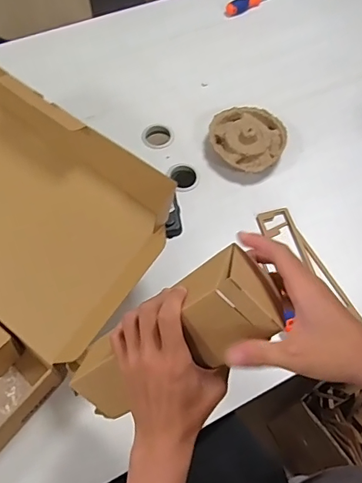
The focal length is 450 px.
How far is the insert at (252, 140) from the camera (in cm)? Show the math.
Endpoints: (208, 139), (287, 139)
Physical span ≈ 17.2 cm
Apparent span = 287 − 208 = 79 px
Distance from the camera = focal length × physical span / apparent span = 450 × 17.2 / 79 = 98.0 cm
